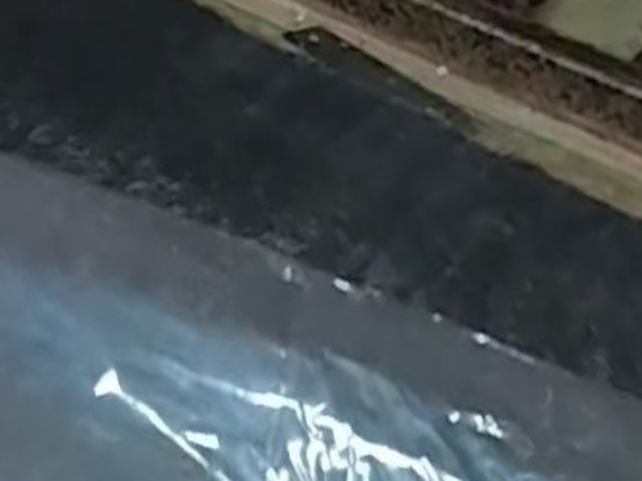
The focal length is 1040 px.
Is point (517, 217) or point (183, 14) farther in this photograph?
point (183, 14)

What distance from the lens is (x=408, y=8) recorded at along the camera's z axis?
0.441 meters

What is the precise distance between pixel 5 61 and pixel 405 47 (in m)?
0.168

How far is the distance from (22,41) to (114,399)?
0.187 metres

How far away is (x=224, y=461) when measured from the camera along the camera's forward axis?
0.317 meters

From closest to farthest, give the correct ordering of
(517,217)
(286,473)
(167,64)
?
(286,473), (517,217), (167,64)

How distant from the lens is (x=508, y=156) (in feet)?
1.360

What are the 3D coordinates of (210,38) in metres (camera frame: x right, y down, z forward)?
(-0.048, -0.087, 0.456)

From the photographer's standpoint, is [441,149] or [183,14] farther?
[183,14]

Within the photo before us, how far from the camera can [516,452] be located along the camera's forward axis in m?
0.320

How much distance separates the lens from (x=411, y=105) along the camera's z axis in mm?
433

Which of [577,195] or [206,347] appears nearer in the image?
[206,347]

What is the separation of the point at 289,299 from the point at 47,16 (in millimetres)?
195

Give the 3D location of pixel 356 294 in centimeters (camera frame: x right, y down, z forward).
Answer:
(1.2, 1.7, 32.9)

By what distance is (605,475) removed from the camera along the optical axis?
31.8 centimetres

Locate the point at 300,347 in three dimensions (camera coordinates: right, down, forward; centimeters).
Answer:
(-0.6, 3.4, 32.7)

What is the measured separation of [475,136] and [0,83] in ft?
0.639

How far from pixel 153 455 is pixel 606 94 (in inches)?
8.86

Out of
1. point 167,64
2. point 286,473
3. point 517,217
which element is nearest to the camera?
point 286,473

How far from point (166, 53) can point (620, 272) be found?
208 mm

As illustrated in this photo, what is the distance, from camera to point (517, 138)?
16.67 inches

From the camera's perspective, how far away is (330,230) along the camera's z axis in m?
0.386

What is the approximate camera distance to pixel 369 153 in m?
0.417
